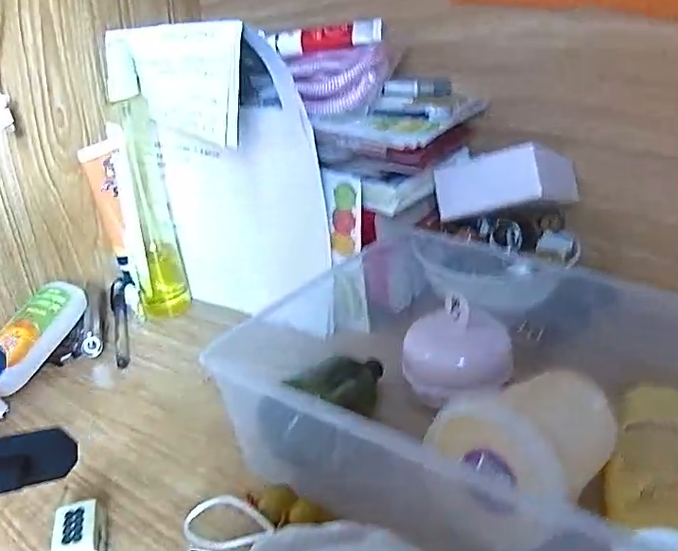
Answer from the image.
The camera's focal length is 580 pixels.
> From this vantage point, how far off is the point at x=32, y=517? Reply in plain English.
The point at x=32, y=517 appears at a camera distance of 27.5cm.
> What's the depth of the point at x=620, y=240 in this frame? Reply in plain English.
The estimated depth of the point at x=620, y=240 from the camera is 37.5cm.
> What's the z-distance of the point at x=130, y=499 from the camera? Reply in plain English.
Looking through the camera, the point at x=130, y=499 is about 28.0cm away.
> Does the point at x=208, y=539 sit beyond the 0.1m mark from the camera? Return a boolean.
True
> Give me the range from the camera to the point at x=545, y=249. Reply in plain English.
The point at x=545, y=249 sits 35.1cm from the camera.
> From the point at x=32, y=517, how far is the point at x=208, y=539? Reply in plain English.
The distance from the point at x=32, y=517 to the point at x=208, y=539 is 11.6cm.
